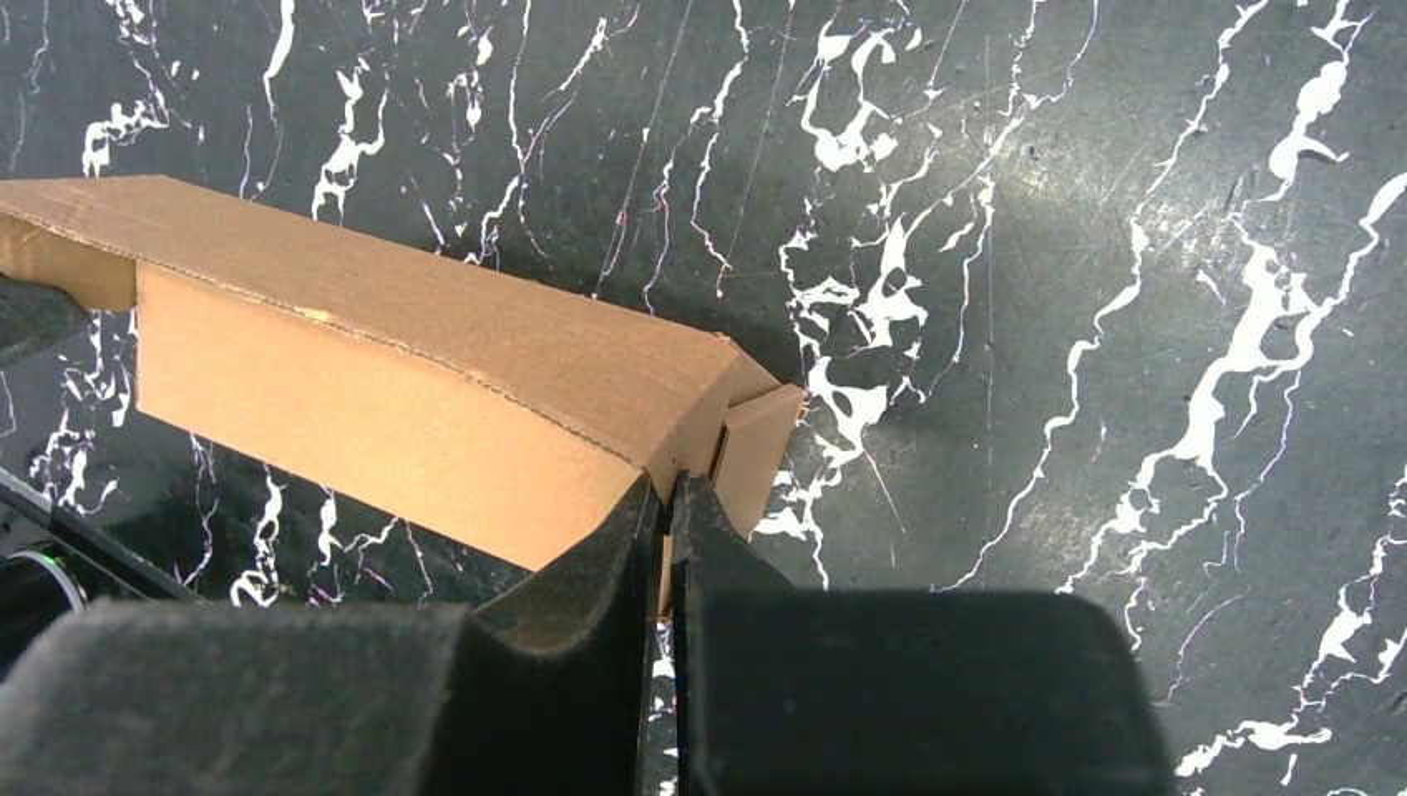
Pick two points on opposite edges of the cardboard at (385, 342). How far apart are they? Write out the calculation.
Physical size ≈ 6.8 cm
Opposite edges: (343, 492), (412, 250)
Apparent size = √((412 - 343)² + (492 - 250)²) = 252 px
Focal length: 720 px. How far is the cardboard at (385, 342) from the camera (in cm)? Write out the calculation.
Distance from the camera = focal length × physical size / apparent size = 720 × 6.8 / 252 = 19.4 cm
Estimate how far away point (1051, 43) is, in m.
0.200
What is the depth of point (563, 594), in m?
0.082
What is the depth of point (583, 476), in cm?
17.1
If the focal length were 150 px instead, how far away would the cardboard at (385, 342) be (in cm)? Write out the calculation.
Distance from the camera = focal length × physical size / apparent size = 150 × 6.8 / 252 = 4.0 cm
